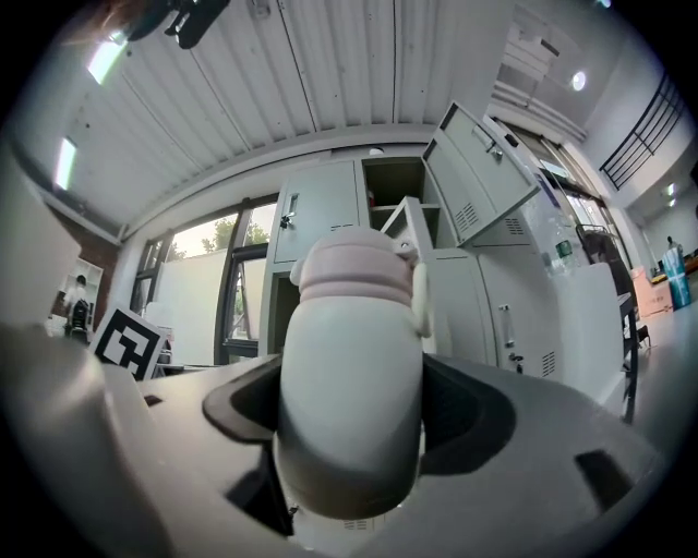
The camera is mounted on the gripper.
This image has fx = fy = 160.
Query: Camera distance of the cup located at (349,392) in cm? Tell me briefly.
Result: The depth is 6.4 centimeters.
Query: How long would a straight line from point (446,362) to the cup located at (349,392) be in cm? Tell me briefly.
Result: Best guess: 5.5 centimeters.
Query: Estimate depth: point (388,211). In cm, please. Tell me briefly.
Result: Approximately 55.0 centimeters.
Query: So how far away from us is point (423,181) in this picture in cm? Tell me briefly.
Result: It's about 62.4 centimeters away.
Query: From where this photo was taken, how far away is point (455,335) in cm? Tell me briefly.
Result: The depth is 34.0 centimeters.
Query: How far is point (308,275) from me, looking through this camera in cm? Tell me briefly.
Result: About 9.5 centimeters from the camera.
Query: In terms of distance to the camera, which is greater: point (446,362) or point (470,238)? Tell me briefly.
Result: Point (470,238), I'd say.
